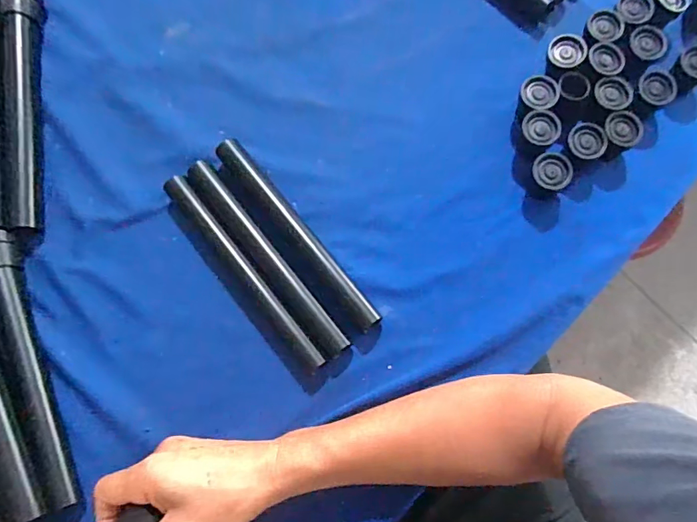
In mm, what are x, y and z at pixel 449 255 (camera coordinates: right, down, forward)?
(97, -4, 410)

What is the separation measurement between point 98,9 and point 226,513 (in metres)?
0.506

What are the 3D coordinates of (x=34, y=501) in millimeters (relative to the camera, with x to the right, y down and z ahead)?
(-240, 188, 359)

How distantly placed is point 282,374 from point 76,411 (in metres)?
0.179

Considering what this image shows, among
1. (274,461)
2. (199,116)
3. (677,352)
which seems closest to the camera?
(274,461)

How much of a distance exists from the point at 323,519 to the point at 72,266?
32.8cm

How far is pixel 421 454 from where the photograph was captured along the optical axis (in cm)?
31.8

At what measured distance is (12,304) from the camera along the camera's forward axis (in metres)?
0.421

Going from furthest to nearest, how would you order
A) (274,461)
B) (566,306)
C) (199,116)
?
(199,116) > (566,306) > (274,461)

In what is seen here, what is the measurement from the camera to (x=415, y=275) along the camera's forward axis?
41.1cm

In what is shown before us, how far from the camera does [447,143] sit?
0.453 meters

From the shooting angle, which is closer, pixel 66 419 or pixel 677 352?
pixel 66 419

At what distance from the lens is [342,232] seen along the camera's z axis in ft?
1.418

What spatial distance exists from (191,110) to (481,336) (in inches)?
14.24

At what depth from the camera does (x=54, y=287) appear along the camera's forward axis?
0.439 meters

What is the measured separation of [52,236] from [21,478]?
212 mm

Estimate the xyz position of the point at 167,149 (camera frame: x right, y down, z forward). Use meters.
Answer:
(-0.173, -0.106, 0.473)

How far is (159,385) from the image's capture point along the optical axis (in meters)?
0.410

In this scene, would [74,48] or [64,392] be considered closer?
[64,392]

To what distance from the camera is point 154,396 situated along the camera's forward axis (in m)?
0.407

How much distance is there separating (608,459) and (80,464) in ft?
1.352

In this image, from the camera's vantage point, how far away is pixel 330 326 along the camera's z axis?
1.272ft
